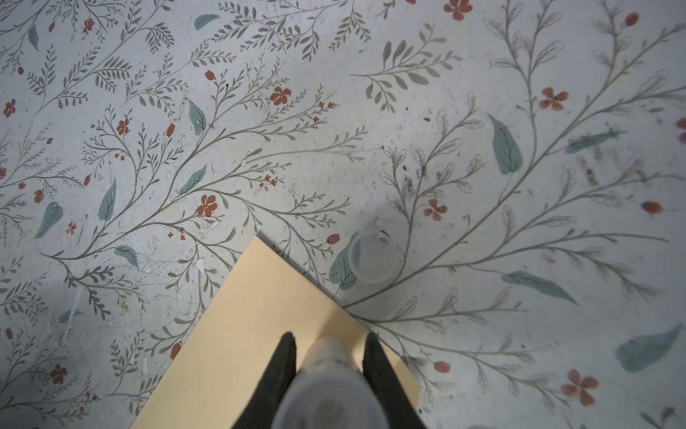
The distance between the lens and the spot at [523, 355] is 12.2 cm.
